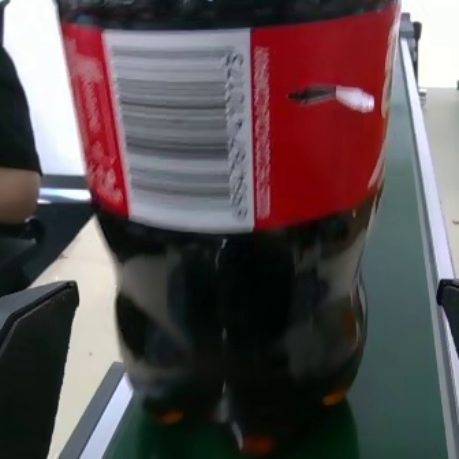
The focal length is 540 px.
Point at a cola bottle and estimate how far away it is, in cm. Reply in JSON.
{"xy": [230, 37], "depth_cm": 8.2}
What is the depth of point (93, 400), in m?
0.15
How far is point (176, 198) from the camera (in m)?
0.10
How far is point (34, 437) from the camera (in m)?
0.08
